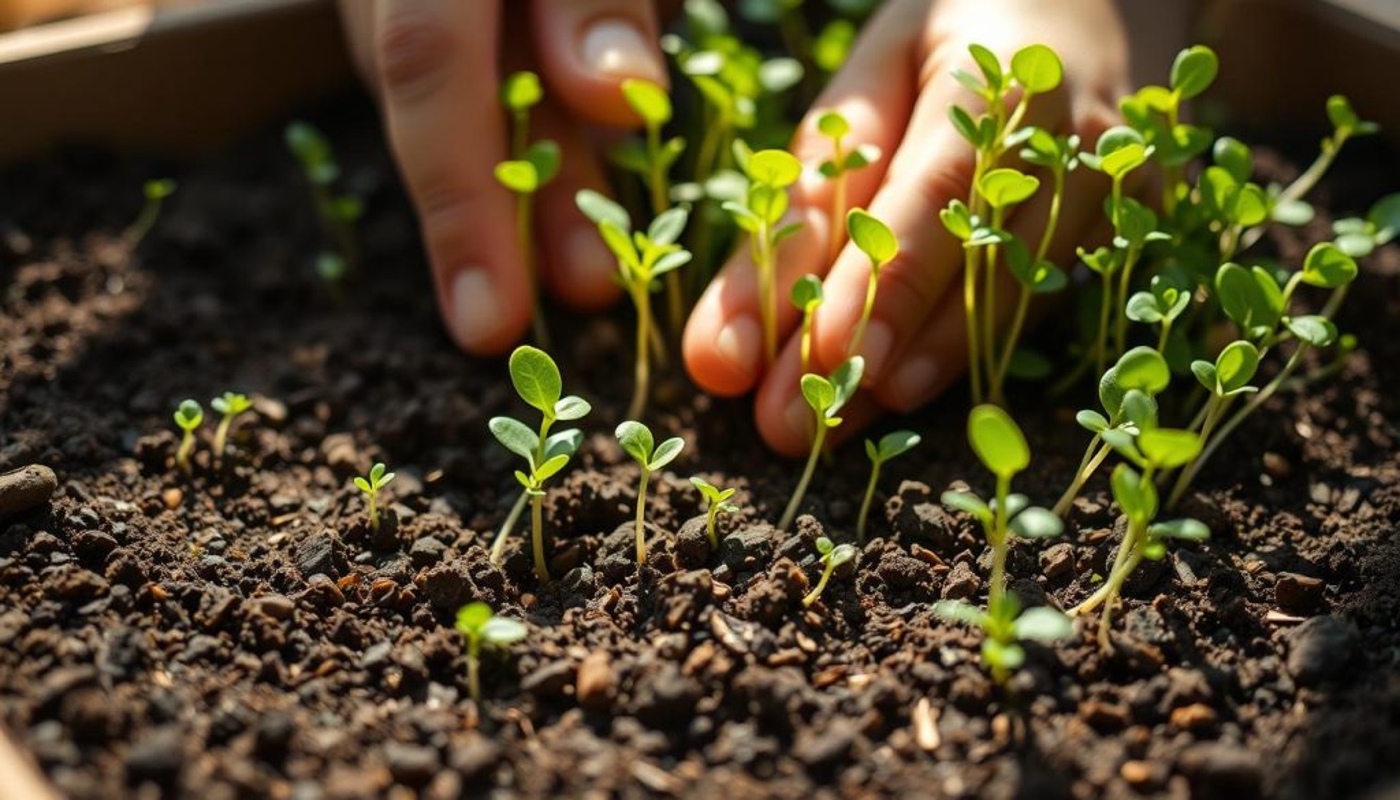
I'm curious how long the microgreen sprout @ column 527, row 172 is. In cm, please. around 6.2 cm
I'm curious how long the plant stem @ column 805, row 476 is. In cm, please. around 2.4 cm
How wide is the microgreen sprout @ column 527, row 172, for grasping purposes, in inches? around 0.5 in
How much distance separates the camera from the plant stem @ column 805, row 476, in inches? around 15.4 in
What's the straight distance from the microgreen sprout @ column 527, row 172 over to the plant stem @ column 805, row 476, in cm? around 9.2 cm
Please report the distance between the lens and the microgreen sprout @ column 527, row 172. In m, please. around 0.416 m
